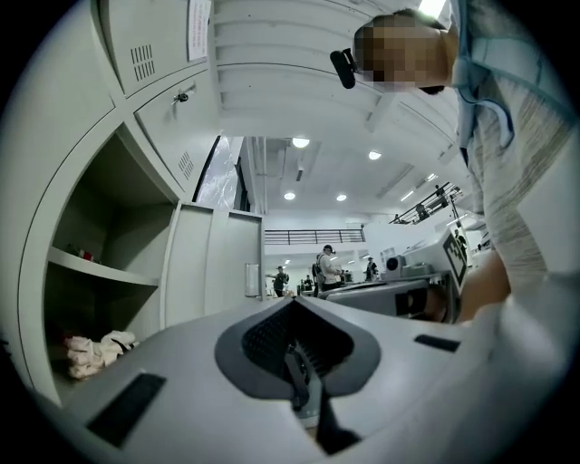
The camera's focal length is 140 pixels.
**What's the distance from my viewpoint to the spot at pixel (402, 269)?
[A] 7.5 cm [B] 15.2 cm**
B

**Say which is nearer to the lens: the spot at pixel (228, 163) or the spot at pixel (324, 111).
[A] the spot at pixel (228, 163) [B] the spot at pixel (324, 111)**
A

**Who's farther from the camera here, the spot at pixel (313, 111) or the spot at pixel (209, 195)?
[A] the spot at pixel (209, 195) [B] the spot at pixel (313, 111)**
B

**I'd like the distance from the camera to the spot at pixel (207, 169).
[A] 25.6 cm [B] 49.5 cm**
B

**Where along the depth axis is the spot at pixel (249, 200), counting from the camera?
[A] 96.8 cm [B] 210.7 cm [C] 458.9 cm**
C

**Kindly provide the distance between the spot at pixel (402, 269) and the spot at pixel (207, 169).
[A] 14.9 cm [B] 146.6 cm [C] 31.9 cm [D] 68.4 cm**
D

